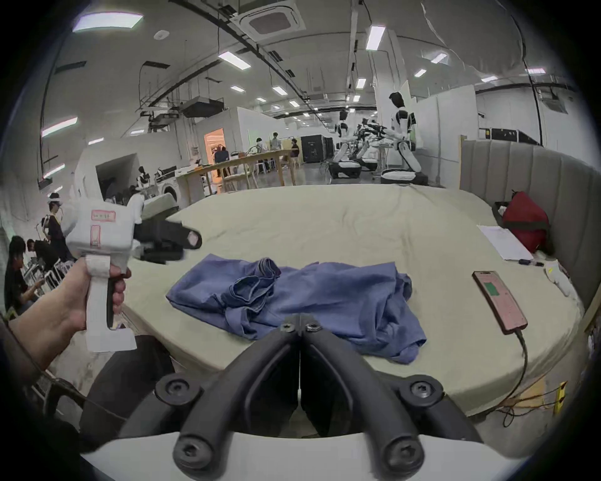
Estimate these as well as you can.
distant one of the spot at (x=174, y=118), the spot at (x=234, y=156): the spot at (x=174, y=118)
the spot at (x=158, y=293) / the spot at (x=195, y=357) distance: 23.3 cm
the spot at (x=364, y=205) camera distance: 68.2 cm
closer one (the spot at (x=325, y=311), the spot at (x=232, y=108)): the spot at (x=325, y=311)
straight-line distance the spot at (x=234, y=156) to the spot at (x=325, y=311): 248.7 cm
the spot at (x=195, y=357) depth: 19.6 cm
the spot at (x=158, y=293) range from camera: 32.7 cm
